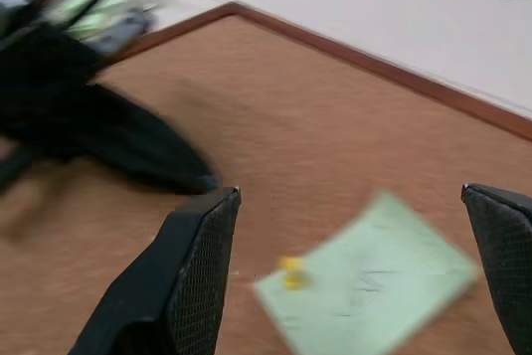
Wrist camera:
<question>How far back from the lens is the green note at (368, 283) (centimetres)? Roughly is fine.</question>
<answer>Roughly 16 cm from the viewpoint.</answer>
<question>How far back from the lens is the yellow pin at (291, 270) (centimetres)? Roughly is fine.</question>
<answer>Roughly 16 cm from the viewpoint.</answer>
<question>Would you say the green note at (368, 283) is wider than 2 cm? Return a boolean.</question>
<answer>true</answer>
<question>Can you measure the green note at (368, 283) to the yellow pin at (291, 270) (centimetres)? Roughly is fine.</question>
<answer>Around 3 cm.</answer>
